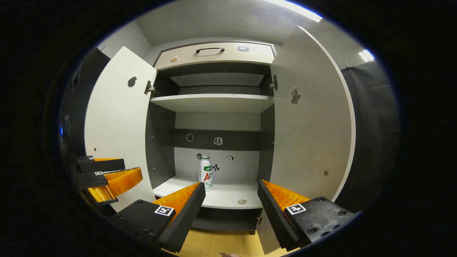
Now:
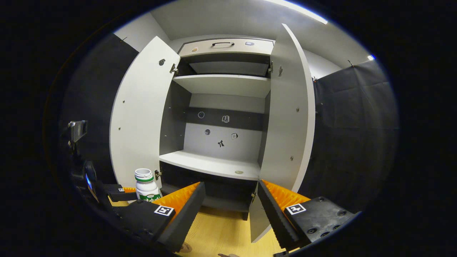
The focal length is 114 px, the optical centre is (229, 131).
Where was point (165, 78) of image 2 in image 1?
[140, 101]
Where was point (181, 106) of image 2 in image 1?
[166, 129]
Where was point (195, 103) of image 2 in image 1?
[181, 124]
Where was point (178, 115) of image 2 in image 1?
[163, 142]
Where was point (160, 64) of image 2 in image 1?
[130, 85]
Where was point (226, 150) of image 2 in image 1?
[222, 175]
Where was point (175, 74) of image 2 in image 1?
[153, 94]
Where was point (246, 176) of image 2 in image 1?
[250, 206]
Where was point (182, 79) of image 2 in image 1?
[162, 100]
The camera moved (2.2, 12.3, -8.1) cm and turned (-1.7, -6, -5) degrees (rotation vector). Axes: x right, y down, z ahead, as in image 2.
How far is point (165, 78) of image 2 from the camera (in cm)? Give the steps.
Match in image 1: (140, 101)
Lens distortion: too large to triangulate
Estimated depth ≈ 41.1 cm
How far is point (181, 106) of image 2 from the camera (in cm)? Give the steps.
Match in image 1: (166, 129)
Lens distortion: too large to triangulate
Estimated depth ≈ 63.6 cm
